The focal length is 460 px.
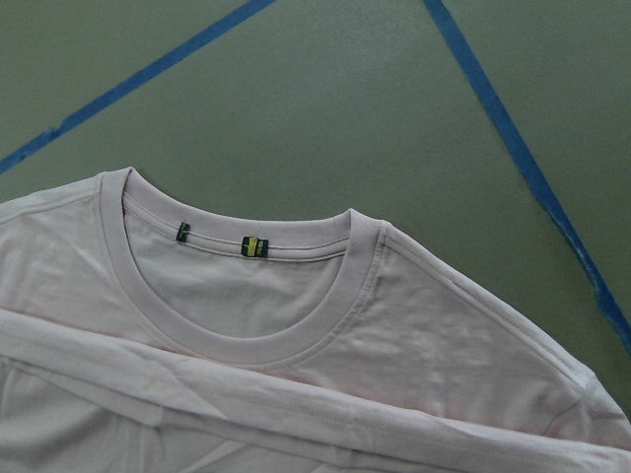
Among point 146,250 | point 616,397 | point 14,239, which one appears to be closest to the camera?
point 616,397

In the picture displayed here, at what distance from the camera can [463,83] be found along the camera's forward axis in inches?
10.45

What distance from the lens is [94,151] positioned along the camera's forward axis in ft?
1.039

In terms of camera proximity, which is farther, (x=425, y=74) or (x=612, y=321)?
(x=425, y=74)

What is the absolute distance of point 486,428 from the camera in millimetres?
247

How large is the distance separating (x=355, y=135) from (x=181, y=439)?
21.8 centimetres

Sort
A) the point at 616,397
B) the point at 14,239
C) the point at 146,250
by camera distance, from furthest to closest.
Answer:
the point at 14,239 → the point at 146,250 → the point at 616,397

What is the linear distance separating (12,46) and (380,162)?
291 mm

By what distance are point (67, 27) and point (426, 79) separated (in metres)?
0.258

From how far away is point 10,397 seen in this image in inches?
12.42

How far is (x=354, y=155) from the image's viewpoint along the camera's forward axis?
27.7cm

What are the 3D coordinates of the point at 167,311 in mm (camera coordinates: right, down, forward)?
(-97, 50, 295)

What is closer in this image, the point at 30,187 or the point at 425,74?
the point at 425,74

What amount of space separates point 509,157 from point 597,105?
53 millimetres

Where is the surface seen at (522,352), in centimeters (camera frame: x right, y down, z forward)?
(11.1, 6.4, 24.7)

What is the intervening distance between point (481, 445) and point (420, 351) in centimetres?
5.9

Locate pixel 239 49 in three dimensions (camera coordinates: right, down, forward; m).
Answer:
(-0.051, -0.122, 0.299)

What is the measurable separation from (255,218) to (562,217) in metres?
0.177

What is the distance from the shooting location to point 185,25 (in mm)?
308

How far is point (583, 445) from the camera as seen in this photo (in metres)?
0.236

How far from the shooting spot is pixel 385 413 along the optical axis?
26.0cm

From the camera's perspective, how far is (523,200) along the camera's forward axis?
0.253 metres

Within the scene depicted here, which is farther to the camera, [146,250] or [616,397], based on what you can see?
[146,250]
